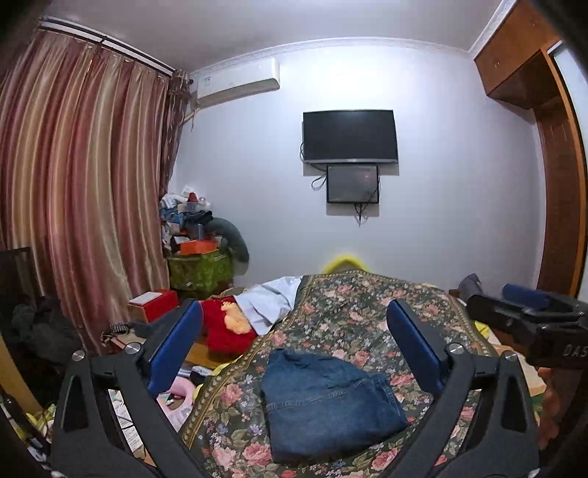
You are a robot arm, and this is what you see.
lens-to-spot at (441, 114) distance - 142.5cm
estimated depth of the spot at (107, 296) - 117.5cm
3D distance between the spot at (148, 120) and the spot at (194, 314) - 223.6cm
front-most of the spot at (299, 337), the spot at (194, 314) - the spot at (194, 314)
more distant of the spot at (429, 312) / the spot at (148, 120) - the spot at (148, 120)
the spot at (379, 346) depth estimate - 59.4cm
